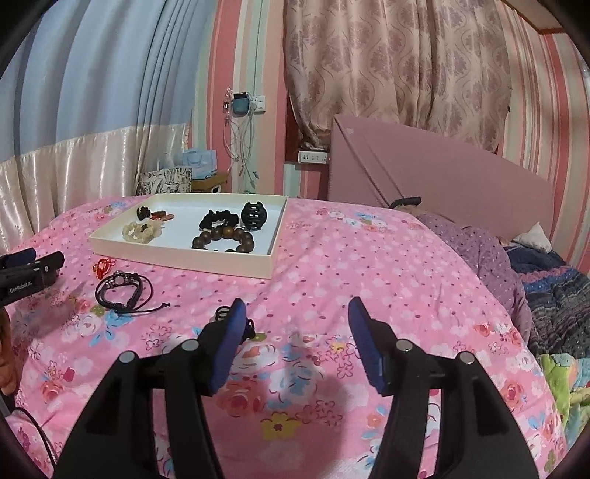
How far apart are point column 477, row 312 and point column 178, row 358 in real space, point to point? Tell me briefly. Approximately 0.304m.
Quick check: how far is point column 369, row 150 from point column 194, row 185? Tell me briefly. Estimated: 0.819m.
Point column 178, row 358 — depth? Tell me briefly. Maybe 0.065m.
